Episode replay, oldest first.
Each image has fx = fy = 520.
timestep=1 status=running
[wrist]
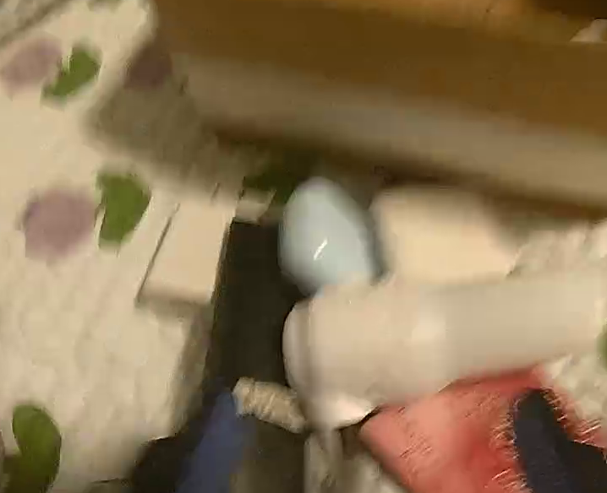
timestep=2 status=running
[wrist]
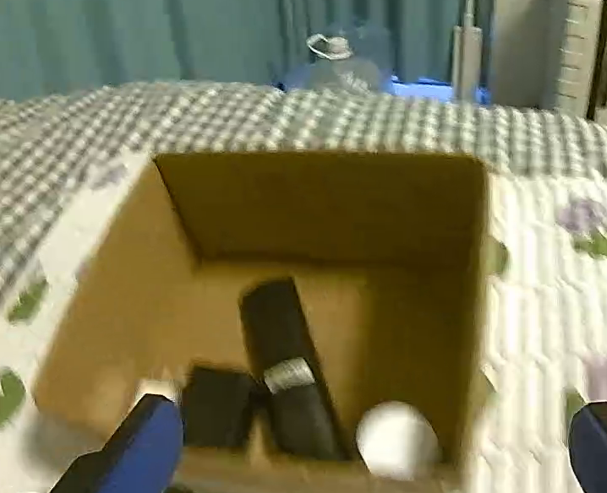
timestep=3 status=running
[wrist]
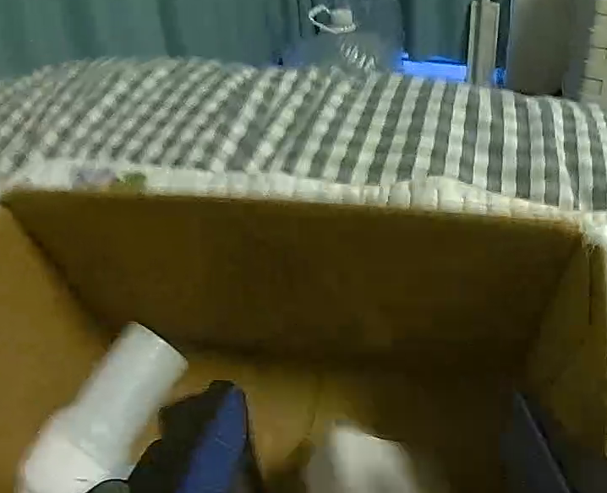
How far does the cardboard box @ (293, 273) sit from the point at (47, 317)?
It comes to 12.6 cm.
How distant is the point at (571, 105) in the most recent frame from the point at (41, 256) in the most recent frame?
roughly 36.7 cm
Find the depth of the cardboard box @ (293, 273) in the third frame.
It's 18.3 cm away.
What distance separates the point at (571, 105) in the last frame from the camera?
The depth is 35.2 cm.
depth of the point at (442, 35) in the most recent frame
The depth is 191.3 cm.
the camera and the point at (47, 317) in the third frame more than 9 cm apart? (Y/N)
Y
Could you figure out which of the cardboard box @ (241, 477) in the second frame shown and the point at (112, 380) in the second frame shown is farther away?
The point at (112, 380) in the second frame shown sits farther back.
